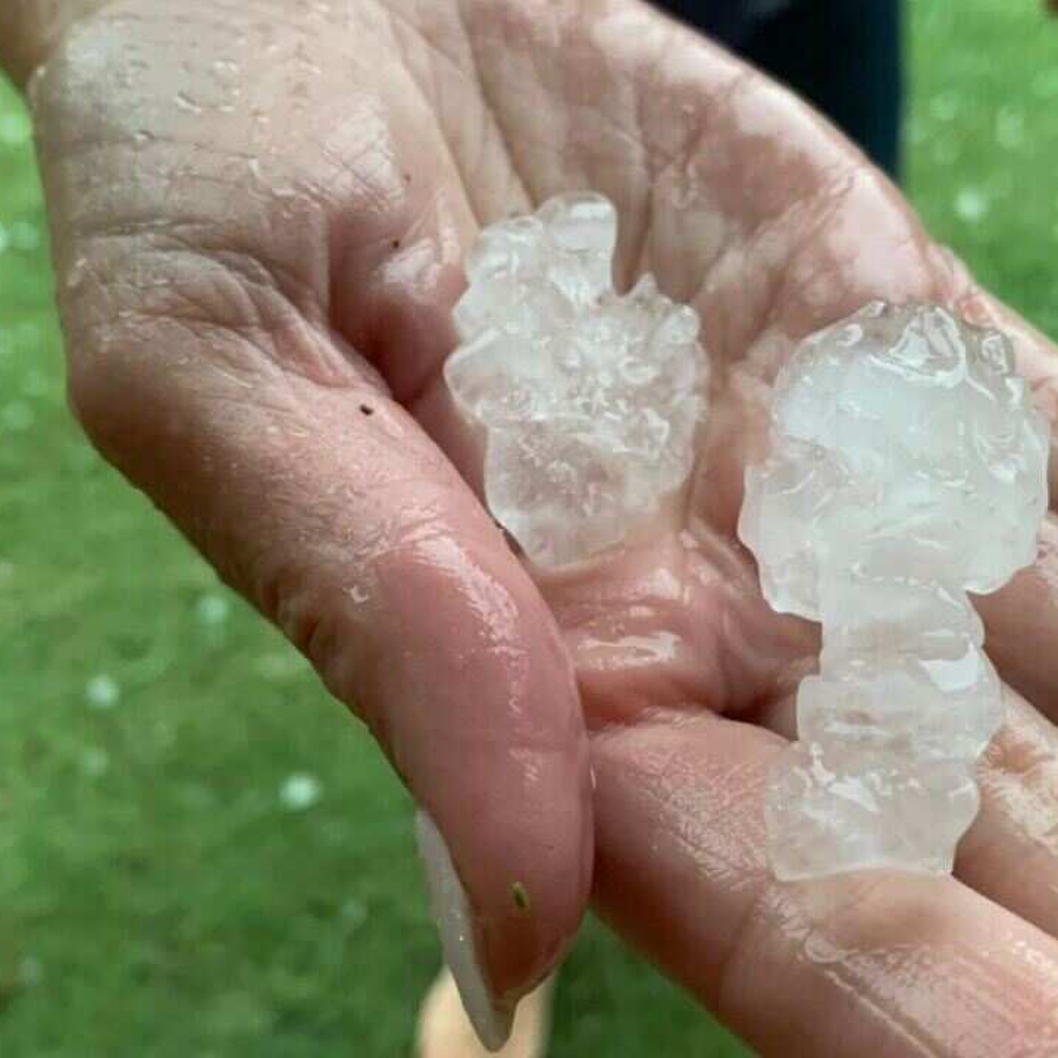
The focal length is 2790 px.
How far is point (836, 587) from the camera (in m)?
0.23
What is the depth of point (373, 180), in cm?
26.3
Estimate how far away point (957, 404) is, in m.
0.24
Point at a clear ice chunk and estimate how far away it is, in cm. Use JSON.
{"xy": [894, 575], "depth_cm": 22.9}
